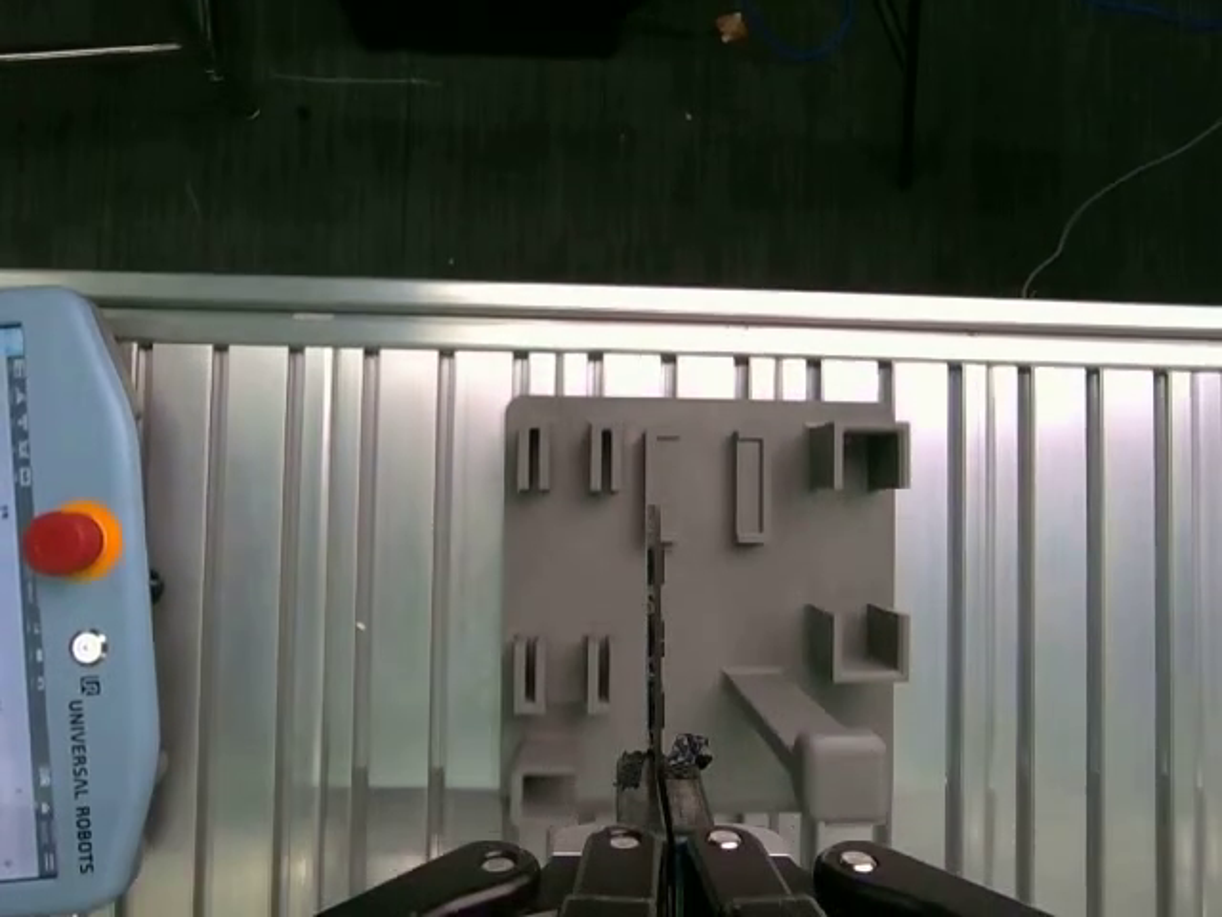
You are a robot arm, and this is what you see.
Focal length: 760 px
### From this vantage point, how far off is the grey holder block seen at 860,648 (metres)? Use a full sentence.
Seen from the camera, the grey holder block seen at 860,648 lies at a depth of 0.395 m.

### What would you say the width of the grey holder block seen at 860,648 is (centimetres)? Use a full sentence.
To fit around the grey holder block seen at 860,648, the fingers should spread 4.5 cm.

